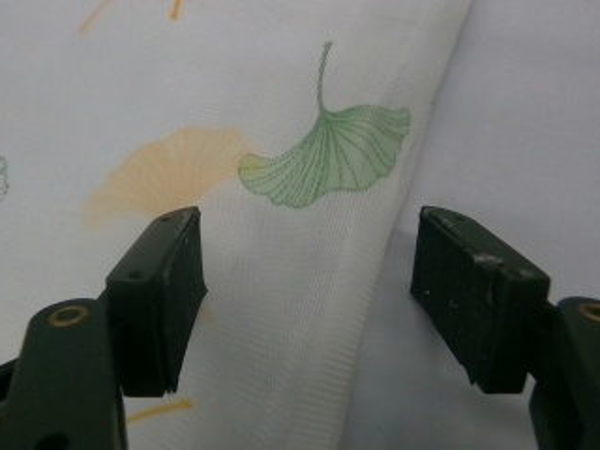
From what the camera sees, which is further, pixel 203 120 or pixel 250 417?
pixel 203 120

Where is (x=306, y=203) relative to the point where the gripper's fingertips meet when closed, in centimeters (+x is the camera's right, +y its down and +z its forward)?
(-0.3, -1.3, 0.4)

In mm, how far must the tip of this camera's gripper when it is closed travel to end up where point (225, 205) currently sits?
30

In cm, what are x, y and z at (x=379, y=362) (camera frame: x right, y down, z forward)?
(2.0, 3.5, 10.4)

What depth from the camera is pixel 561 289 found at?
10.6 centimetres

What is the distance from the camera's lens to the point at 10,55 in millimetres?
149

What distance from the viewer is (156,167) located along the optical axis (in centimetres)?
12.6

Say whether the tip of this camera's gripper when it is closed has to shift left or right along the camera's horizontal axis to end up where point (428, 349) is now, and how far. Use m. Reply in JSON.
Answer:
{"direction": "right", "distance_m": 0.028}

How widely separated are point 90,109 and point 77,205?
0.036m

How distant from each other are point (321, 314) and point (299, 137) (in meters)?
0.053

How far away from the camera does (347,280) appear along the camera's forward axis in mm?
107

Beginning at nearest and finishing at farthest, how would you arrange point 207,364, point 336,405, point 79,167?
1. point 336,405
2. point 207,364
3. point 79,167

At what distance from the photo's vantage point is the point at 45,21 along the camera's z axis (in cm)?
15.3

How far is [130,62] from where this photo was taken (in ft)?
0.465

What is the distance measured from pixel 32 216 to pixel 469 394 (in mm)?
135

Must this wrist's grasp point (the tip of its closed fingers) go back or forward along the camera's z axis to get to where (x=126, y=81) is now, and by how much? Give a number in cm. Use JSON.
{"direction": "forward", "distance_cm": 2.7}

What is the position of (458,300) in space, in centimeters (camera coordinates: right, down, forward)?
(3.0, 1.4, 7.8)

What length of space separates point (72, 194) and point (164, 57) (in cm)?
5.7

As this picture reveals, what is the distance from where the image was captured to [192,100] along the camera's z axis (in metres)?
0.134

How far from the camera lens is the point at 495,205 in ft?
0.379

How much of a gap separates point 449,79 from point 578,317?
89 mm

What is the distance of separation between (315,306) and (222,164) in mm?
52

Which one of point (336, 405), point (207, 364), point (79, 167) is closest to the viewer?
point (336, 405)

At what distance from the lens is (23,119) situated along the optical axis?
138 millimetres

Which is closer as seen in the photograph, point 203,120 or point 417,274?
point 417,274

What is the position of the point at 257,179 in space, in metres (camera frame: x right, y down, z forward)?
(-0.013, -0.014, 0.121)

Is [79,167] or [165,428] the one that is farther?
[79,167]
